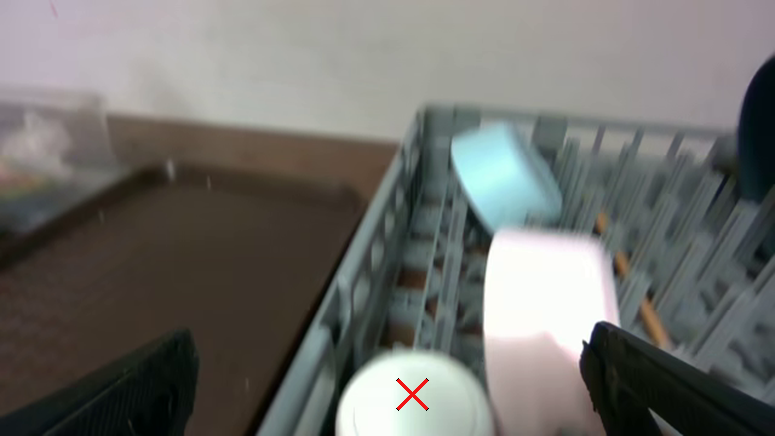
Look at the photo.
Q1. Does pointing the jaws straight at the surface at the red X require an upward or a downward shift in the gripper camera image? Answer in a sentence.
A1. For the fingers to point right at the surface at the red X, the wrist-cam view says move down.

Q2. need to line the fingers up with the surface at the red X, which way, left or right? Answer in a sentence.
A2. In the photo, the surface at the red X is found to the right of the gripper.

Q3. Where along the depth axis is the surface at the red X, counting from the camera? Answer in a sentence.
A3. The surface at the red X appears at a camera distance of 14.7 centimetres.

